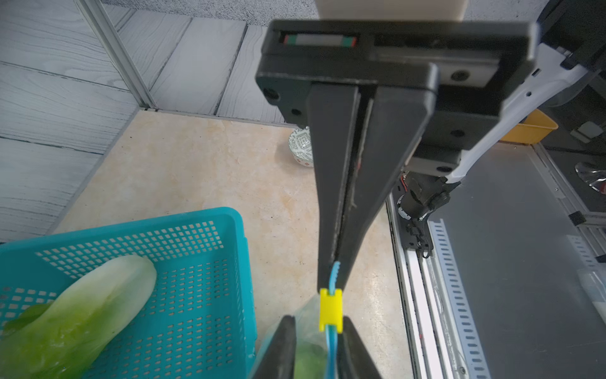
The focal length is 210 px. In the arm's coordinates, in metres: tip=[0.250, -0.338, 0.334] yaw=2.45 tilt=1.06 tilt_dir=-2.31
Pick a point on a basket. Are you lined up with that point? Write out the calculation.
Basket: pixel (196, 263)
Where the gripper would land if lowered vertically: (310, 320)
Offset right in the picture ≈ -0.188 m
Offset up in the picture ≈ 0.118 m
Picture right, in the arm's axes = (cos(yaw), sin(yaw)) = (cos(2.45), sin(2.45)) = (-0.770, 0.638)
Picture up, in the arm's axes = (-sin(yaw), cos(yaw)) = (-0.638, -0.770)
Move = offset right × picture right + offset up × picture up = -0.188 × (-0.770, 0.638) + 0.118 × (-0.638, -0.770) = (0.069, -0.211) m
Target = tip + move = (0.250, -0.338) + (0.069, -0.211) = (0.319, -0.549) m
Length of the move = √(0.069² + (-0.211)²) = 0.222 m
Lined up (within 0.02 m)? 0.222 ≥ 0.02, so no
